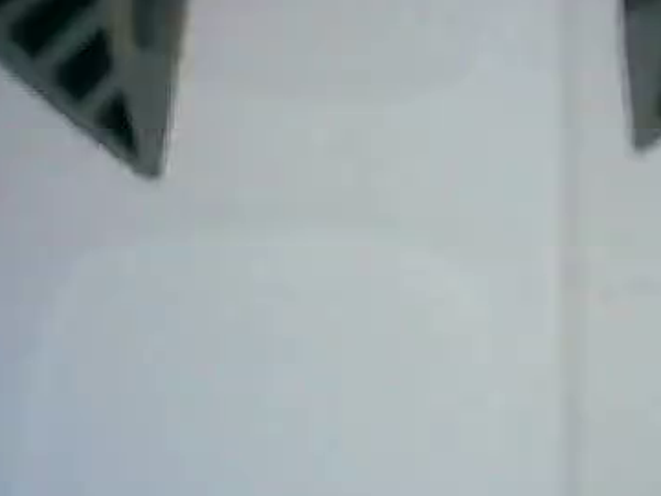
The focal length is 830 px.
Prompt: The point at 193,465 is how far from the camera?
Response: ~22.7 cm

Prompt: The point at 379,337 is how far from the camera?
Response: ~21.7 cm

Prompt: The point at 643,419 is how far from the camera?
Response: ~21.8 cm

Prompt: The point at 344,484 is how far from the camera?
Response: ~22.6 cm

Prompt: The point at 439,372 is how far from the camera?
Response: ~21.8 cm

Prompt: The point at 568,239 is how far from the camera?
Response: ~21.0 cm

